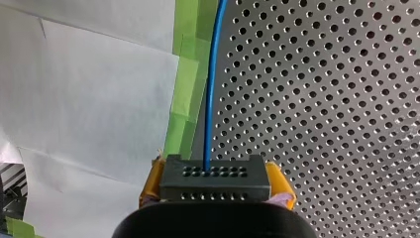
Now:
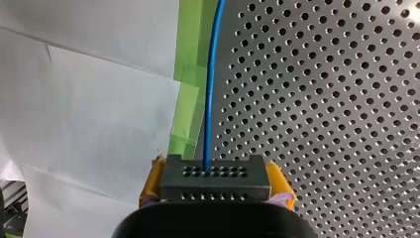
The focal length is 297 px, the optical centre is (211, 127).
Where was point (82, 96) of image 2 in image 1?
[79, 74]
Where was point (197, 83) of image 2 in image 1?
[197, 57]
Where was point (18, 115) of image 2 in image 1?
[13, 95]
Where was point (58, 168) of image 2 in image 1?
[57, 149]
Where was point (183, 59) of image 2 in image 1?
[182, 32]
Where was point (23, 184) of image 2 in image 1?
[22, 167]
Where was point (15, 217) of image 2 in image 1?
[14, 201]
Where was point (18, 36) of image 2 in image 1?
[11, 11]
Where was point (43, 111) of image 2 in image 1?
[39, 90]
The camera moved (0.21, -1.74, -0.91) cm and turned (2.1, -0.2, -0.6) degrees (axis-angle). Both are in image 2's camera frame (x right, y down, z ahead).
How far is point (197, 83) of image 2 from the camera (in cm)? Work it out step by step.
Match in image 1: (197, 57)
Lens distortion: small
With the camera's turn undone = (197, 57) rotated by (-2.1, 0.2, 0.6) degrees = (199, 68)
Disparity in y = 68 - 83 = -15 px
Pixels from centre = 68 - 127 = -59 px
Depth = (focal length * move down - pixels from centre * move ahead) / disparity = (297 * (-1.74) - (-59) * (-0.91)) / (-15) = (-516.78 - 53.69) / (-15) = -570.47 / (-15) = 38.0 cm
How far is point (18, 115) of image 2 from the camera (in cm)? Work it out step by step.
Match in image 1: (13, 95)
Lens distortion: small
With the camera's turn undone = (13, 95) rotated by (-2.1, 0.2, 0.6) degrees = (15, 104)
Disparity in y = 104 - 115 = -11 px
Pixels from centre = 104 - 127 = -23 px
Depth = (focal length * move down - pixels from centre * move ahead) / disparity = (297 * (-1.74) - (-23) * (-0.91)) / (-11) = (-516.78 - 20.93) / (-11) = -537.71 / (-11) = 48.9 cm
